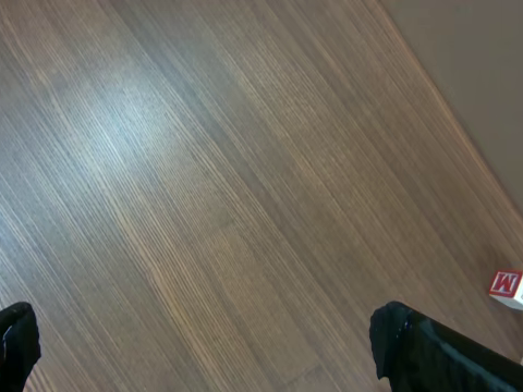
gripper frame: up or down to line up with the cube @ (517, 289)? Down.
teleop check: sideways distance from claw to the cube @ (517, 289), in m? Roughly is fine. 0.31 m right.
